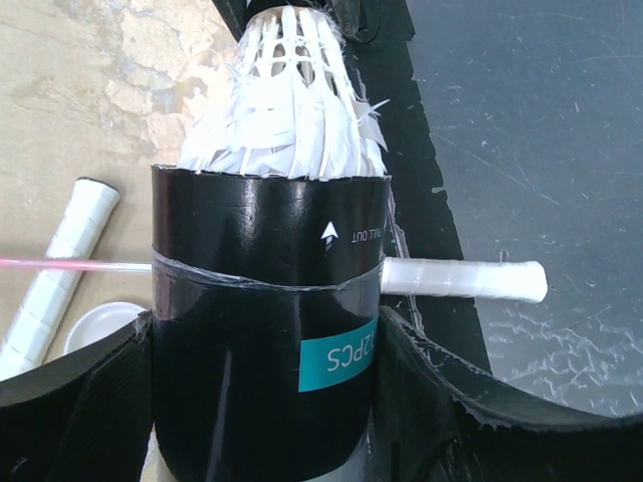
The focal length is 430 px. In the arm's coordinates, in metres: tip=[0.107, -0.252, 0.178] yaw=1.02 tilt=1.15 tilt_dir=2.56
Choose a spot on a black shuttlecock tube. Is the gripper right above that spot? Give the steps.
Black shuttlecock tube: at (267, 241)
Going straight down, the gripper lands at: (277, 318)
Gap right in the picture ~ -0.003 m
Gap up in the picture ~ 0.006 m
Picture right, in the arm's axes = (cos(yaw), sin(yaw)) = (cos(1.02), sin(1.02)) = (0.523, 0.852)
Picture up, in the arm's axes = (-sin(yaw), cos(yaw)) = (-0.852, 0.523)
Move = gap right * picture right + gap up * picture up = -0.003 * (0.523, 0.852) + 0.006 * (-0.852, 0.523) = (-0.007, 0.001) m
Goal = tip + move = (0.107, -0.252) + (-0.007, 0.001) = (0.100, -0.251) m
Length of the move = sqrt((-0.007)**2 + 0.001**2) = 0.007 m
Lined up (within 0.02 m)? 0.007 < 0.02, so yes
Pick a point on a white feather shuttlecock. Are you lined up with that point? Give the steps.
White feather shuttlecock: at (294, 128)
Going straight down, the gripper lands at: (277, 318)
Gap right in the picture ~ 0.003 m
Gap up in the picture ~ 0.036 m
Picture right, in the arm's axes = (cos(yaw), sin(yaw)) = (cos(1.02), sin(1.02)) = (0.523, 0.852)
Picture up, in the arm's axes = (-sin(yaw), cos(yaw)) = (-0.852, 0.523)
Move = gap right * picture right + gap up * picture up = 0.003 * (0.523, 0.852) + 0.036 * (-0.852, 0.523) = (-0.029, 0.021) m
Goal = tip + move = (0.107, -0.252) + (-0.029, 0.021) = (0.078, -0.231) m
Length of the move = sqrt((-0.029)**2 + 0.021**2) = 0.036 m
Lined up (within 0.02 m)? 0.036 >= 0.02, so no
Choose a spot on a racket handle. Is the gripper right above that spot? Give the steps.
Racket handle: at (413, 276)
Going straight down, the gripper lands at: (277, 318)
Gap right in the picture ~ 0.095 m
Gap up in the picture ~ 0.049 m
Picture right, in the arm's axes = (cos(yaw), sin(yaw)) = (cos(1.02), sin(1.02)) = (0.523, 0.852)
Picture up, in the arm's axes = (-sin(yaw), cos(yaw)) = (-0.852, 0.523)
Move = gap right * picture right + gap up * picture up = 0.095 * (0.523, 0.852) + 0.049 * (-0.852, 0.523) = (0.008, 0.107) m
Goal = tip + move = (0.107, -0.252) + (0.008, 0.107) = (0.115, -0.145) m
Length of the move = sqrt(0.008**2 + 0.107**2) = 0.107 m
Lined up (within 0.02 m)? 0.107 >= 0.02, so no
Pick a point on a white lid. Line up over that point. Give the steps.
White lid: at (108, 316)
Going straight down, the gripper lands at: (277, 318)
Gap right in the picture ~ -0.116 m
Gap up in the picture ~ 0.023 m
Picture right, in the arm's axes = (cos(yaw), sin(yaw)) = (cos(1.02), sin(1.02)) = (0.523, 0.852)
Picture up, in the arm's axes = (-sin(yaw), cos(yaw)) = (-0.852, 0.523)
Move = gap right * picture right + gap up * picture up = -0.116 * (0.523, 0.852) + 0.023 * (-0.852, 0.523) = (-0.080, -0.087) m
Goal = tip + move = (0.107, -0.252) + (-0.080, -0.087) = (0.027, -0.339) m
Length of the move = sqrt((-0.080)**2 + (-0.087)**2) = 0.118 m
Lined up before moving (within 0.02 m)? 0.118 >= 0.02, so no
